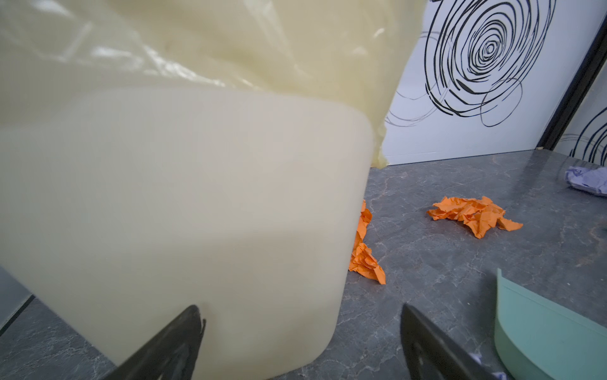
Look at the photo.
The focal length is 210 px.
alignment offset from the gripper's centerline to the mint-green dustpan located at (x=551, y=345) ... 24.3 centimetres right, then 12.6 centimetres down
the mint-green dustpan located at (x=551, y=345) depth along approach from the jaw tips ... 5.7 centimetres
